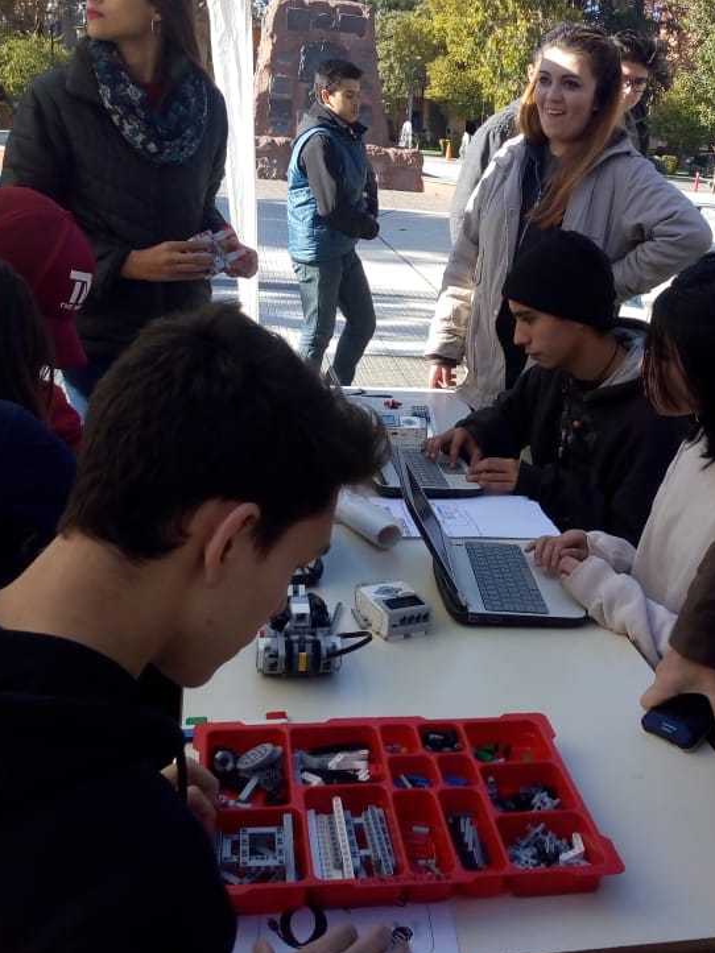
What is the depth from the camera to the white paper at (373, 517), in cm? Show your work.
Edges: (337, 499), (398, 541)
True size across the line of sight ≈ 15.4 cm
Size in the image = √((398 − 337)² + (541 − 499)²) = 74 px
Focal length ≈ 1070 px
Depth = focal length × true size ÷ size in the image = 1070 × 15.4 ÷ 74 = 222.7 cm
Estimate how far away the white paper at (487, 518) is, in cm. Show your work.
Edges: (435, 514), (549, 519)
True size across the line of sight ≈ 25.5 cm
Size in the image = √((549 − 435)² + (519 − 514)²) = 114 px
Depth = focal length × true size ÷ size in the image = 1070 × 25.5 ÷ 114 = 239.3 cm
